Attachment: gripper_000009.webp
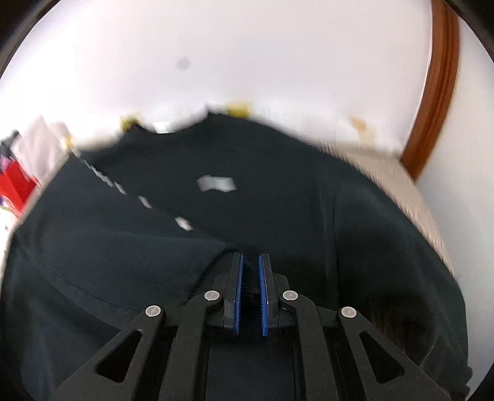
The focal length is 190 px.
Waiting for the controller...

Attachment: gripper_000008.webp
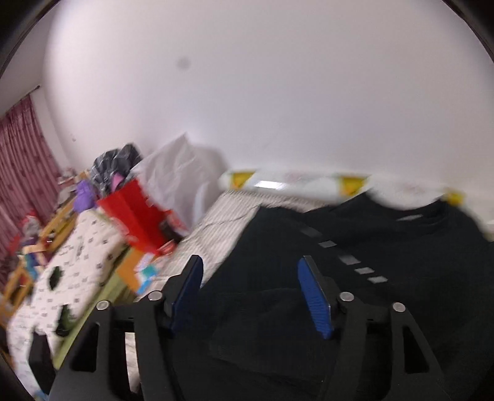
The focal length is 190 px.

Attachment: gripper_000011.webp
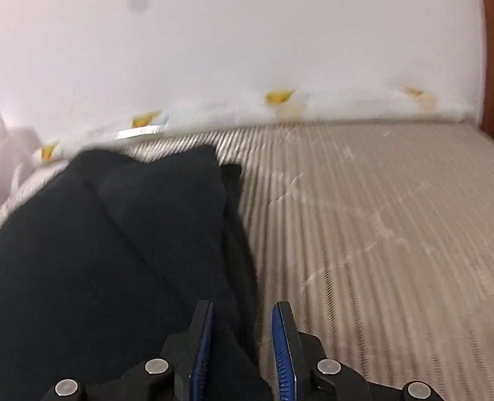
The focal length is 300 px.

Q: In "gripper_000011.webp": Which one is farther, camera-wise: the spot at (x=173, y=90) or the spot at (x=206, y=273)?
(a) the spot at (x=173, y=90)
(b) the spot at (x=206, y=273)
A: a
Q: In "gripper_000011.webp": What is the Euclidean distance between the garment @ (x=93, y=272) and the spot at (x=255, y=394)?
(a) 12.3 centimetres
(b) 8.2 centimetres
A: a
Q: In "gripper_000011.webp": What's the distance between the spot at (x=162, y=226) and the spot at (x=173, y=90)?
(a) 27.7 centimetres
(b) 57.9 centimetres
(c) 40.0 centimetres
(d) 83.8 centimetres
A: c
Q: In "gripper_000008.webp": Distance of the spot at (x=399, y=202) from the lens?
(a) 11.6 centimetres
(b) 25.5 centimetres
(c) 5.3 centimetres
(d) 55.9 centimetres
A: b
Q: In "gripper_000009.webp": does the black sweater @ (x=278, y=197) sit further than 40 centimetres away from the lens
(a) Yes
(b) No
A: b
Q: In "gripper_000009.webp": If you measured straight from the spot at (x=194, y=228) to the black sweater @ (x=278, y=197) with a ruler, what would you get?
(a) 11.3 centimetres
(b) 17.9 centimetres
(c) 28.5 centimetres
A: a
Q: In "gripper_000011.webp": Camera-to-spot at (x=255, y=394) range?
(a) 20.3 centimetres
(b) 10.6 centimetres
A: b
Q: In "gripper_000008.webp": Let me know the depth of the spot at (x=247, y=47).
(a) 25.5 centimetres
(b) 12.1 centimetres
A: a
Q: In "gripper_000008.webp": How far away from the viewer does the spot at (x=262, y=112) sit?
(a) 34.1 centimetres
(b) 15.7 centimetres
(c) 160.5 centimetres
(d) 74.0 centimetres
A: a
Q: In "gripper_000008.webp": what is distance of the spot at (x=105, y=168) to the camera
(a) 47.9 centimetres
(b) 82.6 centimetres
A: a
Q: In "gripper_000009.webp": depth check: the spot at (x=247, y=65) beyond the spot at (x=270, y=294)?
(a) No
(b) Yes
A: b
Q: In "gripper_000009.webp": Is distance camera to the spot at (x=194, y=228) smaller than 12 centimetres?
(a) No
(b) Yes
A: a
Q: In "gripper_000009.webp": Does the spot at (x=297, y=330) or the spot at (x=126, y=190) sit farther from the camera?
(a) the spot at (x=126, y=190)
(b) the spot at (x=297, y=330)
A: a
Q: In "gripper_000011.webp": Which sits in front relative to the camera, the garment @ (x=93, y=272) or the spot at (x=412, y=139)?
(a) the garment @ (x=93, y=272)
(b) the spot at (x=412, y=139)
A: a
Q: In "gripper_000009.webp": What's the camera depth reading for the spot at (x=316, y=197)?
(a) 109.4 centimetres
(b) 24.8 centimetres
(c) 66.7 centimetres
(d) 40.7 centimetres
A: b
